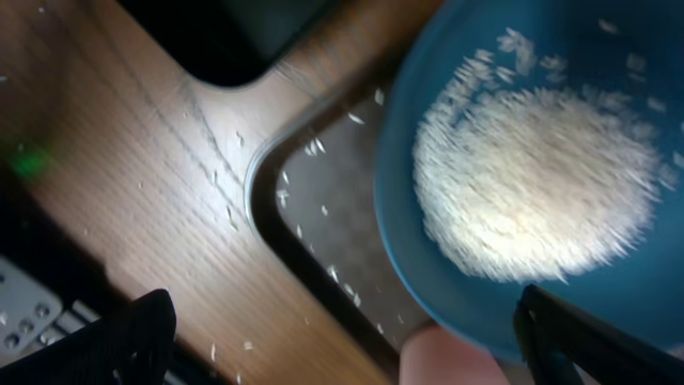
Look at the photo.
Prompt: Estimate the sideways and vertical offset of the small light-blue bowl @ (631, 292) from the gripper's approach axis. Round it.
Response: Right by 16 cm / down by 6 cm.

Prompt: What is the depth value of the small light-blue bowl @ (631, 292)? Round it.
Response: 19 cm.

